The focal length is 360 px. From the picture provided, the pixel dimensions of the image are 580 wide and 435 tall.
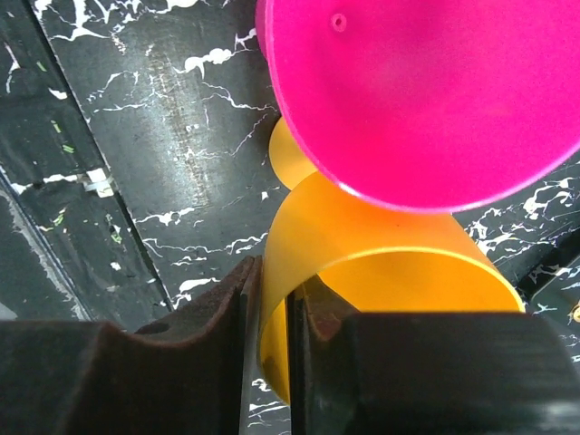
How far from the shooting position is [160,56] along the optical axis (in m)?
0.208

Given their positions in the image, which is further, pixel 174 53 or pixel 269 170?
pixel 269 170

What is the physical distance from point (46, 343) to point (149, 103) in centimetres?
21.6

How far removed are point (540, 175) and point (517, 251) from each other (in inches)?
11.08

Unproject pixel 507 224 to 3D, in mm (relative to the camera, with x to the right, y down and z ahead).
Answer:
(188, 3, 305)

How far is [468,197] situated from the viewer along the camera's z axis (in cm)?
8.8

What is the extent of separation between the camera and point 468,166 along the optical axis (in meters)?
0.096

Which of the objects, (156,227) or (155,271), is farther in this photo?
(155,271)

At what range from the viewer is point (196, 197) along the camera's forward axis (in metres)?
0.255

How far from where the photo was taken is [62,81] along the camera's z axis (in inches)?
8.26

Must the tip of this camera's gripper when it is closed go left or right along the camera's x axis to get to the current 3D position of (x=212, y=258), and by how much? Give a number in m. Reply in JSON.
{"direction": "left", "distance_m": 0.054}

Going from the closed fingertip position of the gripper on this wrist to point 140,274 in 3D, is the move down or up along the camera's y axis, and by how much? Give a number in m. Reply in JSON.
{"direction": "down", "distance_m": 0.026}

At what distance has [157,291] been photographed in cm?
29.4

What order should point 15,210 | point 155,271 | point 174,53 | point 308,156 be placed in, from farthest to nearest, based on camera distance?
1. point 155,271
2. point 15,210
3. point 174,53
4. point 308,156

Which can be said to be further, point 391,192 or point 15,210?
point 15,210

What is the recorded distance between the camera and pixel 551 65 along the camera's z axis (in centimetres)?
9.0

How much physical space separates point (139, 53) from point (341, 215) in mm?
172

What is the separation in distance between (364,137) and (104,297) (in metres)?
0.266

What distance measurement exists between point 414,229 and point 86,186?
0.228 m

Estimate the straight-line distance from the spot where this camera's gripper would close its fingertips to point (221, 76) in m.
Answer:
0.130

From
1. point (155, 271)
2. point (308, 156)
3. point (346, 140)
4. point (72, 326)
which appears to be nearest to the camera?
point (72, 326)

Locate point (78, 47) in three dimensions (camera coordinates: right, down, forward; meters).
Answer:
(-0.121, -0.099, 0.201)

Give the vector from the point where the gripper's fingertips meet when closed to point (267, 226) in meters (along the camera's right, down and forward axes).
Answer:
(-0.009, -0.013, 0.124)

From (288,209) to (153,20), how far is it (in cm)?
14.9

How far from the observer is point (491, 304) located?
117 mm

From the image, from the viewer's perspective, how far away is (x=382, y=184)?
0.293 feet

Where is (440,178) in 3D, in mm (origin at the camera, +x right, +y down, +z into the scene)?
(40, -11, 95)
